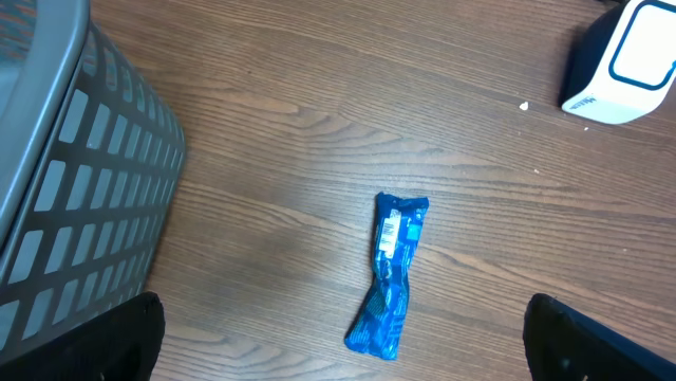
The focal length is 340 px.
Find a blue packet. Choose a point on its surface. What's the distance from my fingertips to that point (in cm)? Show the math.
Where the fingertips would meet: pixel (336, 313), depth ≈ 9.5 cm
Blue packet: pixel (391, 274), depth ≈ 38.1 cm
Forward = object depth - fingertip depth = 38.1 - 9.5 = 28.6 cm
Right of the fingertips ≈ 5.8 cm
Down from the fingertips ≈ 5.8 cm
Total distance = √(forward² + right² + down²) = √(28.6² + 5.8² + 5.8²) = 29.8 cm
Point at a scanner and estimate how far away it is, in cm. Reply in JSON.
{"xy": [623, 57], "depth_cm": 37.6}
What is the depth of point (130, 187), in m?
0.260
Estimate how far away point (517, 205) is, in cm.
43.2
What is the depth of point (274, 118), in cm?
41.3
